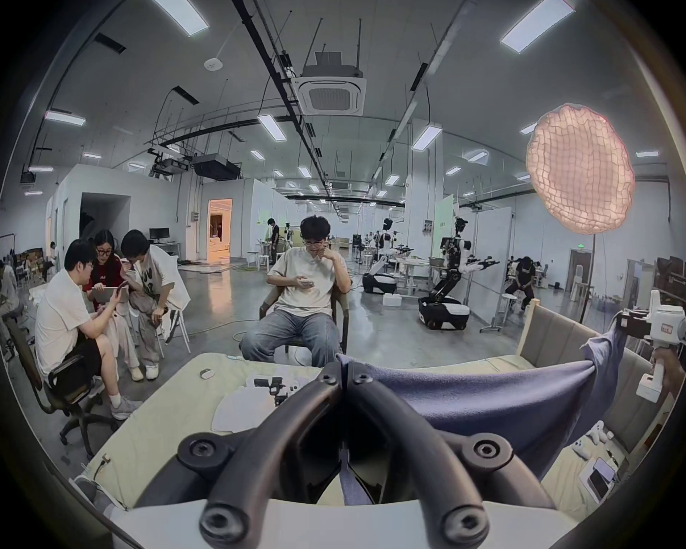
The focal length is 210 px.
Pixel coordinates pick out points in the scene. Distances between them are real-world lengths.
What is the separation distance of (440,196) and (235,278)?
239.43 inches

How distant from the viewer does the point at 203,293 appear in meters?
3.38

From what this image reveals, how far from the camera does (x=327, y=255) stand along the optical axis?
150.4 centimetres

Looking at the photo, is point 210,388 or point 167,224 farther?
point 167,224

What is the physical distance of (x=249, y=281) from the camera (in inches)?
174.08

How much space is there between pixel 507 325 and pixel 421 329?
1.68 metres

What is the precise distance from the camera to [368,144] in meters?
6.03

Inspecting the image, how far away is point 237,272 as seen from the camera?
518.4 cm

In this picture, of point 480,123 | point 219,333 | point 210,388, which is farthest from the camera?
point 480,123

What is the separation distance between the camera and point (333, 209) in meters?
7.42

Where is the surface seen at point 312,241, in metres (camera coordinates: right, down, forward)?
(-0.212, -0.231, 1.411)

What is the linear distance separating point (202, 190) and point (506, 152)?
10.99 meters

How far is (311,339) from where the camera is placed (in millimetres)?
1133

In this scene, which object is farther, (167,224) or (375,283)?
(167,224)

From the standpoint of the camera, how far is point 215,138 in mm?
4875

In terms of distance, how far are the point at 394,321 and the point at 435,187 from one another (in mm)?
4620

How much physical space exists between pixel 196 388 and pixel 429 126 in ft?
15.14

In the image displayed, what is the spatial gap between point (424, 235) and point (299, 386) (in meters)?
5.71

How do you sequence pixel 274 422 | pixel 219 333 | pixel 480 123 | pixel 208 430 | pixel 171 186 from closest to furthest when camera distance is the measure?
pixel 274 422, pixel 208 430, pixel 219 333, pixel 480 123, pixel 171 186

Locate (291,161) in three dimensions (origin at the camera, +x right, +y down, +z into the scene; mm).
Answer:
(-1933, -4222, 6766)

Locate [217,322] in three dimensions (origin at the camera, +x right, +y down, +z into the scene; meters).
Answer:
(-1.617, 0.623, 2.291)

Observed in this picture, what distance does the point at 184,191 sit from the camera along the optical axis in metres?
5.26

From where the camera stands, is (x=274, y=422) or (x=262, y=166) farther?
(x=262, y=166)
